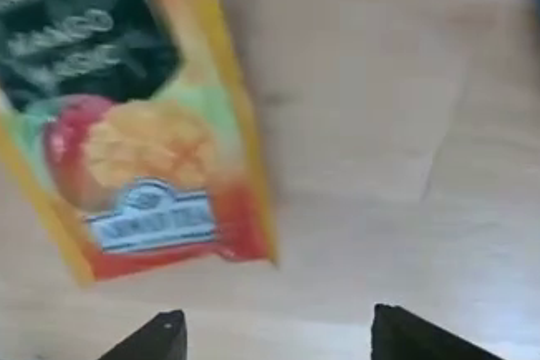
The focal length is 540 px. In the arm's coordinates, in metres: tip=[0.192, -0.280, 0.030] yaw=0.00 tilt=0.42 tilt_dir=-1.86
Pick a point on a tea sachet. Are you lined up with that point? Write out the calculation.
Tea sachet: pixel (118, 107)
Going straight down, the gripper lands at: (281, 220)
Gap right in the picture ≈ -0.036 m
Gap up in the picture ≈ 0.031 m
Picture right, in the arm's axes = (cos(yaw), sin(yaw)) = (cos(0.00), sin(0.00)) = (1.000, 0.000)
Picture up, in the arm's axes = (-sin(yaw), cos(yaw)) = (0.000, 1.000)
Move = gap right × picture right + gap up × picture up = -0.036 × (1.000, 0.000) + 0.031 × (0.000, 1.000) = (-0.036, 0.031) m
Goal = tip + move = (0.192, -0.280) + (-0.036, 0.031) = (0.156, -0.249) m
Distance to move = √((-0.036)² + 0.031²) = 0.048 m
Lined up (within 0.02 m)? 0.048 ≥ 0.02, so no
